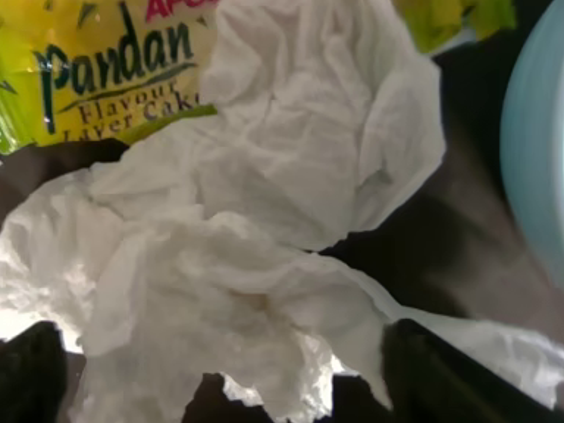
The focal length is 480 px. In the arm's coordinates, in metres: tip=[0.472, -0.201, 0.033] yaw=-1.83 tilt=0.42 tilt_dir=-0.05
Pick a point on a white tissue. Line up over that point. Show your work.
White tissue: at (147, 254)
Spot straight below the gripper: (217, 339)
Offset right in the image ≈ -0.015 m
Offset up in the image ≈ 0.017 m
Image right, in the arm's axes = (cos(yaw), sin(yaw)) = (cos(-1.83), sin(-1.83)) = (-0.256, -0.967)
Image up, in the arm's axes = (-sin(yaw), cos(yaw)) = (0.967, -0.256)
Move = offset right * image right + offset up * image up = -0.015 * (-0.256, -0.967) + 0.017 * (0.967, -0.256) = (0.020, 0.010) m
Goal = tip + move = (0.472, -0.201) + (0.020, 0.010) = (0.492, -0.191) m
Distance to move = sqrt(0.020^2 + 0.010^2) = 0.022 m
Lined up before the move (within 0.02 m)? 0.022 >= 0.02, so no
